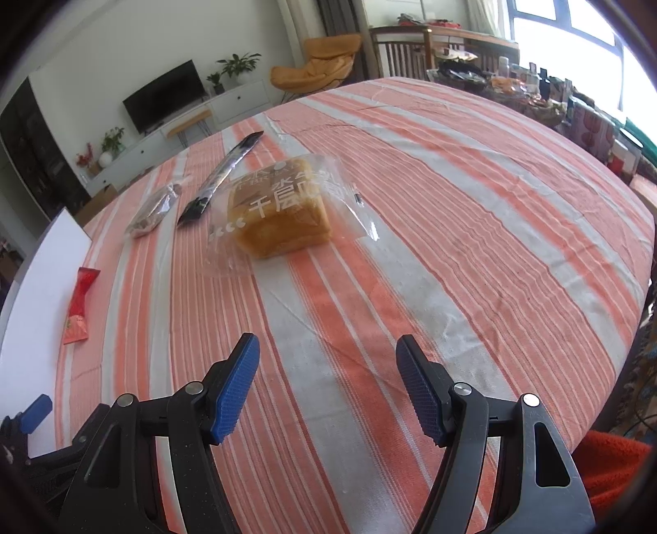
the surface at (527, 314) depth from viewpoint (inches) ... 4.6
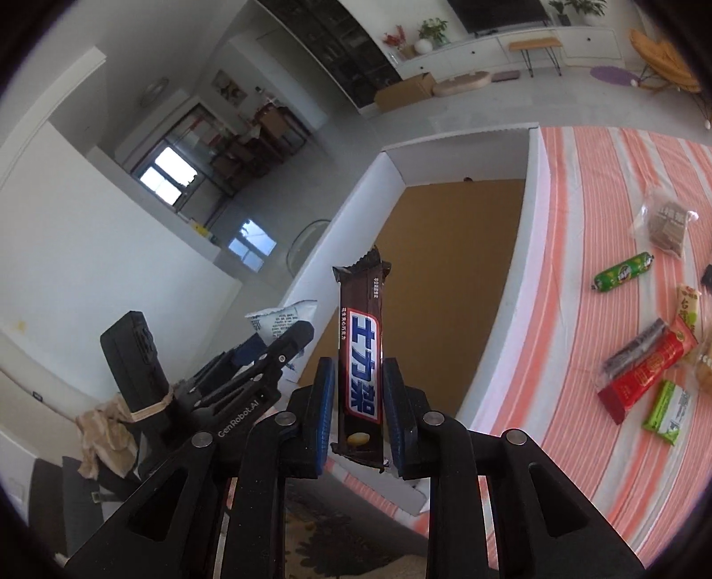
the surface at (390, 131) depth from viewpoint (inches) ... 85.2
